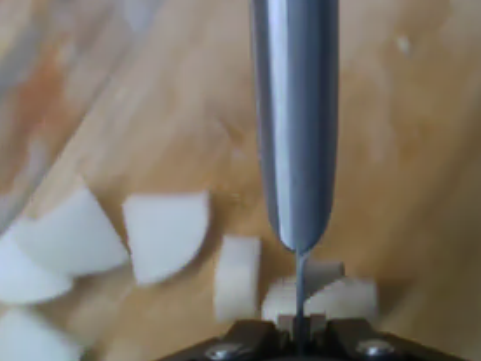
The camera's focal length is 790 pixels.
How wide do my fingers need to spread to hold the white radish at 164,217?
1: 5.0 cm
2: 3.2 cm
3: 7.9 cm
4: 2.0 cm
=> 2
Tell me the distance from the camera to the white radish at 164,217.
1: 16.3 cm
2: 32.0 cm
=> 2
